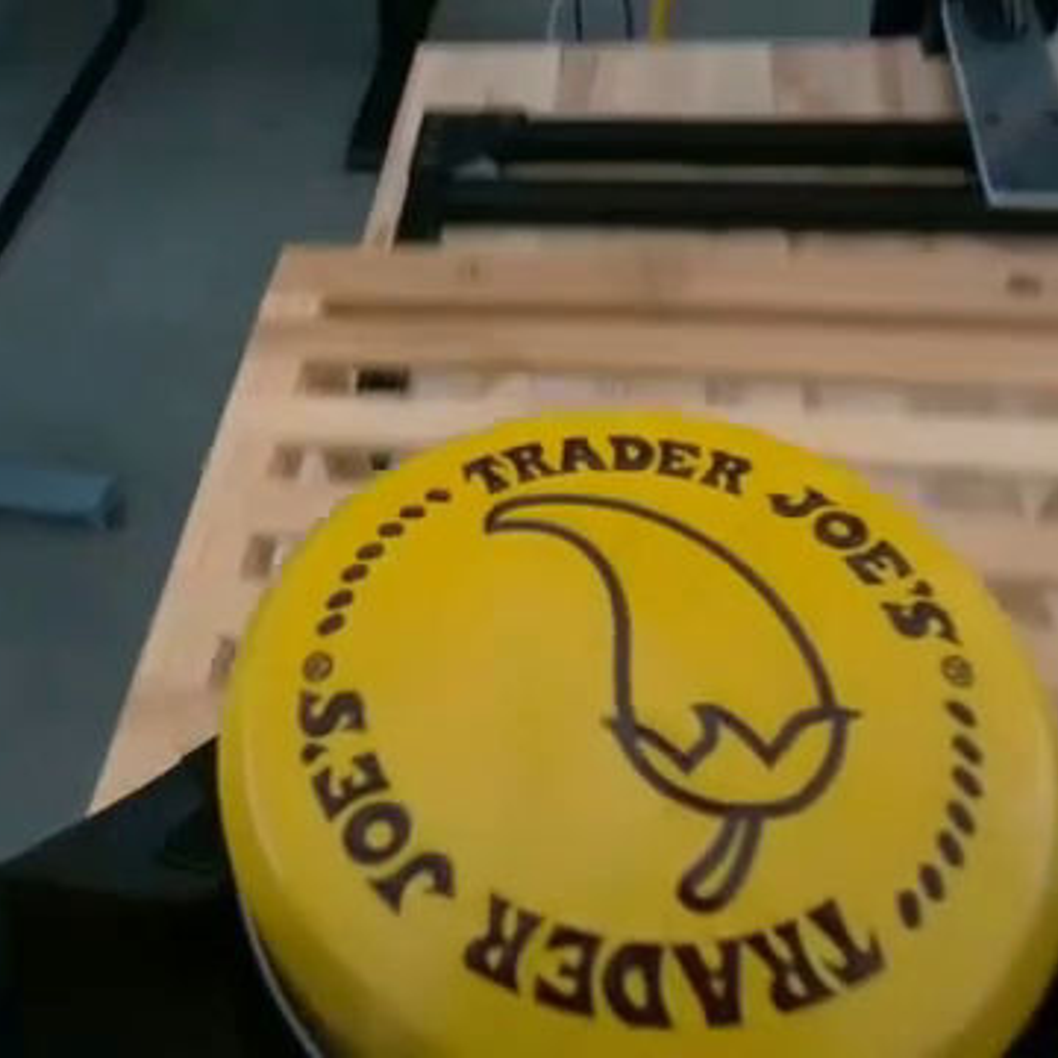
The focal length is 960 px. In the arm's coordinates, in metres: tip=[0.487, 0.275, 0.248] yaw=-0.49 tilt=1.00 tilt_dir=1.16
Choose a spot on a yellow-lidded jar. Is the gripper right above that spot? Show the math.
Yellow-lidded jar: at (639, 733)
Spot straight below the gripper: (543, 706)
Gap right in the image ≈ 0.008 m
Gap up in the image ≈ -0.023 m
Image right, in the arm's axes = (cos(yaw), sin(yaw)) = (cos(-0.49), sin(-0.49)) = (0.882, -0.471)
Image up, in the arm's axes = (-sin(yaw), cos(yaw)) = (0.471, 0.882)
Move = gap right × image right + gap up × image up = 0.008 × (0.882, -0.471) + (-0.023) × (0.471, 0.882) = (-0.004, -0.024) m
Goal = tip + move = (0.487, 0.275) + (-0.004, -0.024) = (0.483, 0.251) m
Length of the move = √((-0.004)² + (-0.024)²) = 0.024 m
Lined up (within 0.02 m)? 0.024 ≥ 0.02, so no
